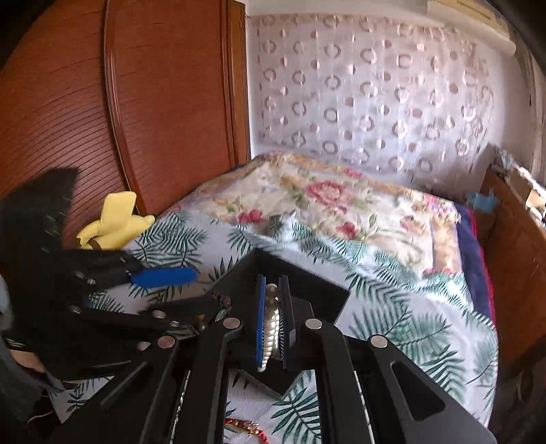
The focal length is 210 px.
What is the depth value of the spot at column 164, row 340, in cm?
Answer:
Its depth is about 6.6 cm.
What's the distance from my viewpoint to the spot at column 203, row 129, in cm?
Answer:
The camera is 101.0 cm from the spot at column 203, row 129.
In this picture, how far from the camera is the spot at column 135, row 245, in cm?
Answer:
The camera is 34.9 cm from the spot at column 135, row 245.
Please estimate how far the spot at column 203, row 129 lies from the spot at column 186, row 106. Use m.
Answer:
roughly 0.182 m
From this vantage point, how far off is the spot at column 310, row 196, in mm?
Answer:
I'd estimate 1005 mm.
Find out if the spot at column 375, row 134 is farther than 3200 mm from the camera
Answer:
Nope
